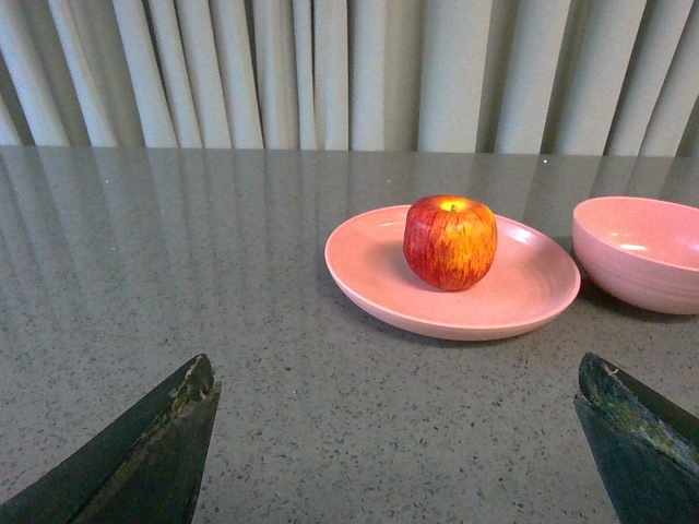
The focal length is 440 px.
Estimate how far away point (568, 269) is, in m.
0.33
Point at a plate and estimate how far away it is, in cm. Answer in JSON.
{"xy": [371, 274], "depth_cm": 35.1}
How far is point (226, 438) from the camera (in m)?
0.22
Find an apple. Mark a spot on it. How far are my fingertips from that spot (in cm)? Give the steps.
Where the fingertips would meet: pixel (387, 359), depth ≈ 10.2 cm
Apple: pixel (448, 241), depth ≈ 29.3 cm
Ahead = object depth - fingertip depth = 29.3 - 10.2 = 19.1 cm
Right of the fingertips ≈ 5.8 cm
Down from the fingertips ≈ -3.9 cm
Total distance = √(ahead² + right² + down²) = √(19.1² + 5.8² + (-3.9)²) = 20.3 cm
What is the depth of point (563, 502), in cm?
19.0
